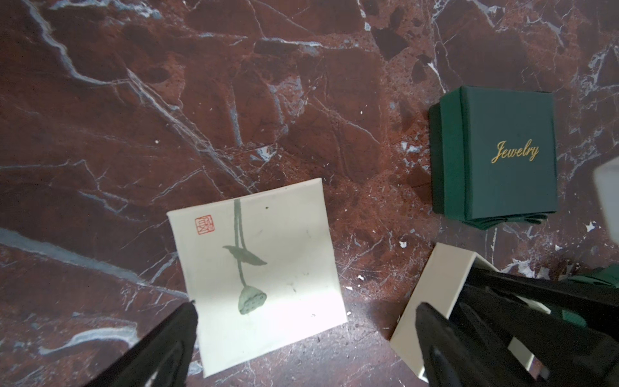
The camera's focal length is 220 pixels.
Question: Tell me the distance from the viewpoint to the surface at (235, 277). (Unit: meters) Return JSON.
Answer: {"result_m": 0.123}

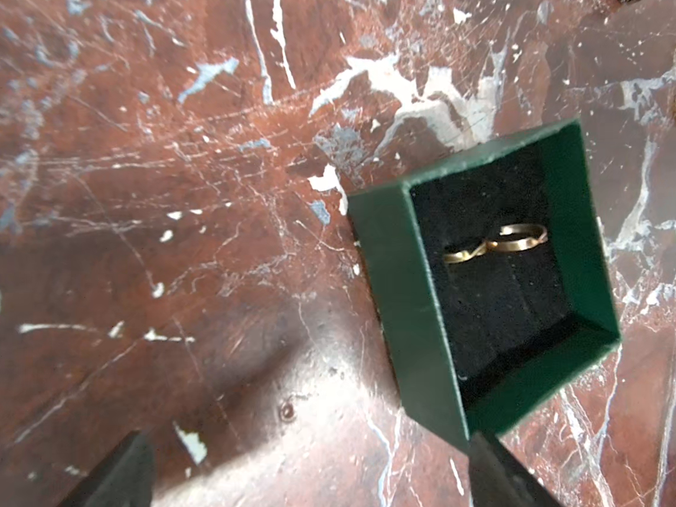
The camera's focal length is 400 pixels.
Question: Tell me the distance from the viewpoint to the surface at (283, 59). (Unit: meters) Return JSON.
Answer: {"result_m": 0.127}

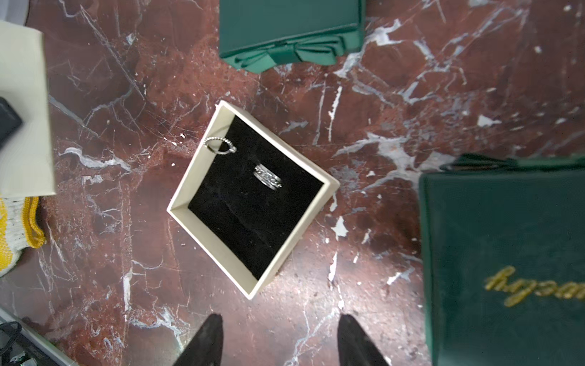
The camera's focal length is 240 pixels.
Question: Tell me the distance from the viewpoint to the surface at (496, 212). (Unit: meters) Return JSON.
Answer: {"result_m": 0.103}

